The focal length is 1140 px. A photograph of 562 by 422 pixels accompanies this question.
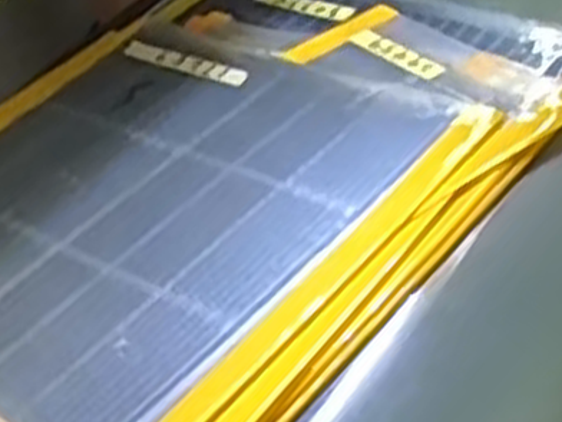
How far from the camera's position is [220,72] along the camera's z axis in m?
0.956

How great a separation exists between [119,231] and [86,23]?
108.9 centimetres

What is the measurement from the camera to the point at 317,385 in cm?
69.2

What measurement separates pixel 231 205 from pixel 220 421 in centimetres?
20.6

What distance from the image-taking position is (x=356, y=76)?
0.937 m

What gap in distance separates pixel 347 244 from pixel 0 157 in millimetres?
331

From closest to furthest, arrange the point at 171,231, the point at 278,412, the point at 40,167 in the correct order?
1. the point at 278,412
2. the point at 171,231
3. the point at 40,167

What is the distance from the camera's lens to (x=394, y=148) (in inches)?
32.77

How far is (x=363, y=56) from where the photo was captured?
0.963 m

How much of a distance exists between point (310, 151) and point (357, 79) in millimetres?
108

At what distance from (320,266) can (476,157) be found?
158 mm

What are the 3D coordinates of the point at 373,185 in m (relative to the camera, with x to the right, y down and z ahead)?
(0.065, -0.018, 0.802)

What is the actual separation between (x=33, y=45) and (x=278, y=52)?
1001mm

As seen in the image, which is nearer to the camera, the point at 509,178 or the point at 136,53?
the point at 509,178

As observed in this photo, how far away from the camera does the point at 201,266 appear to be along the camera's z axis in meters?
0.768

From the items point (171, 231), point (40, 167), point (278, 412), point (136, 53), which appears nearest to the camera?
point (278, 412)

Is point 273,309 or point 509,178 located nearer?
point 273,309

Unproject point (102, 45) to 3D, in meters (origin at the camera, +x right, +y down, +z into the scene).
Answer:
(-0.161, -0.149, 1.034)

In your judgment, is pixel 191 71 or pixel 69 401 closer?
pixel 69 401

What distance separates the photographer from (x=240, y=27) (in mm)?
1021

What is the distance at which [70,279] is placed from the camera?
0.774 m

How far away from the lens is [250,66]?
957 millimetres

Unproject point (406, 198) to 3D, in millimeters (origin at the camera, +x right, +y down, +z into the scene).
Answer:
(86, -8, 776)
